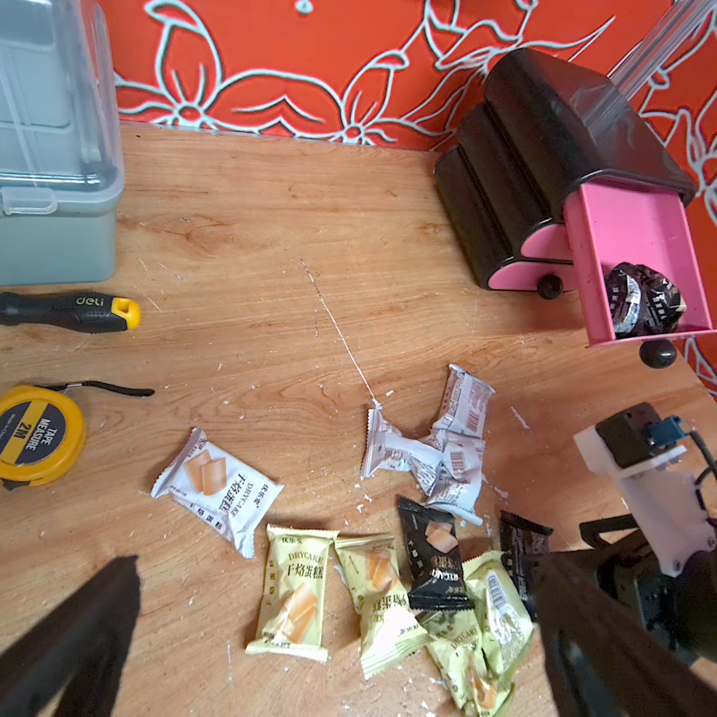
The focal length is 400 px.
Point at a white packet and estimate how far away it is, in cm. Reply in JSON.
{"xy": [228, 494], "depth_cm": 29.0}
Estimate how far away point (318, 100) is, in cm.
53.5
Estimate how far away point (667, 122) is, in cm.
65.6
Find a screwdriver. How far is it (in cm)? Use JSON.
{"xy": [89, 312], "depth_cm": 31.3}
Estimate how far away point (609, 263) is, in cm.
41.5
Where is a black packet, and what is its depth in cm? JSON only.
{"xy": [440, 593], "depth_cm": 30.5}
